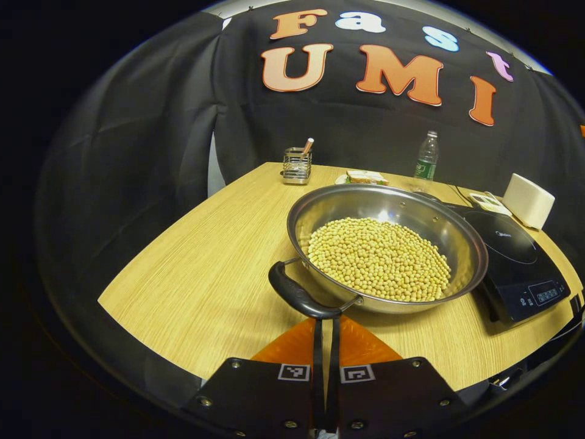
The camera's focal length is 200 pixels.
How far off is the spot at [347, 156] from whoever took this picture in cm?
approx. 74.0 cm
What is the depth value of the spot at [431, 114] in cm?
approx. 49.4 cm
What is the distance between the spot at [342, 109] and the spot at [418, 249], measured point to point in cm?
approx. 65.4 cm
Tell me which of the spot at [307, 136] and the spot at [245, 271] is more distant from the lens.
the spot at [307, 136]
So how far is the spot at [347, 156] from the spot at [307, 136] in cm?
approx. 19.0 cm
So how far away from us is the spot at [418, 249] in this picture in cm?
approx. 25.8 cm
Quick one: depth of the spot at [307, 124] in cm?
approx. 71.0 cm
Camera-to-spot at [342, 109] range in cm?
approx. 62.4 cm
